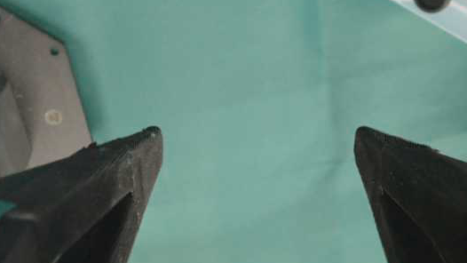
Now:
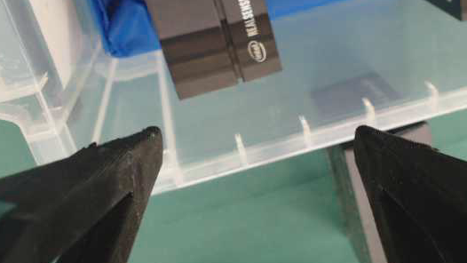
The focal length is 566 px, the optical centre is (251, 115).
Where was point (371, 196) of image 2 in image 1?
on the gripper
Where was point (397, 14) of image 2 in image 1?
out of view
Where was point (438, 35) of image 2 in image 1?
out of view
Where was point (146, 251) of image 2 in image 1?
hidden
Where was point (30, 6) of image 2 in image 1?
out of view
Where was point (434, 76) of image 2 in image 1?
out of view
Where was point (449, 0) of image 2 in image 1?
out of view
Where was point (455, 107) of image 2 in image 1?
out of view
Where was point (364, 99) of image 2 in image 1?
out of view
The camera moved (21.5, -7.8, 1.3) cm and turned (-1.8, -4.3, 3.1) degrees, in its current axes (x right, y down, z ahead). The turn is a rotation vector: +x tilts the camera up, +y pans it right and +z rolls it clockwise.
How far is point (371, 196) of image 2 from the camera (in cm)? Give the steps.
In image 1: it moves with the camera, so can't triangulate
Depth by eye ≈ 15.0 cm
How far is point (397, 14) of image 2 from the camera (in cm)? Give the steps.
In image 1: out of view, so can't triangulate
Depth by eye ≈ 33.9 cm
